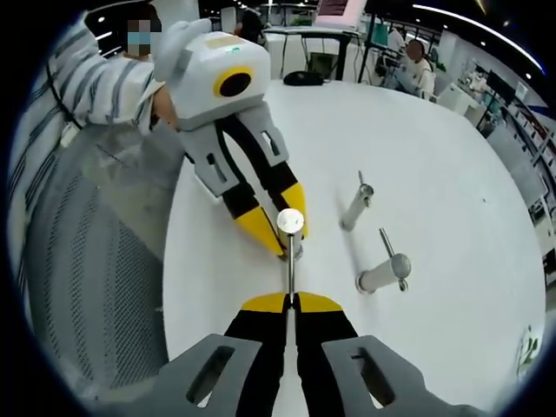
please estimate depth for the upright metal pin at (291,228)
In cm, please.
10.4 centimeters
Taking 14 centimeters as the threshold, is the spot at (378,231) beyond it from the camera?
Yes
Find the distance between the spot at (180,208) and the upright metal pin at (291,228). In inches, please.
6.8 inches
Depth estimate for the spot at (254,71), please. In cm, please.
8.4 centimeters
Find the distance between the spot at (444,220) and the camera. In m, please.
0.203 meters
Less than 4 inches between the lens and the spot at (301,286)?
No
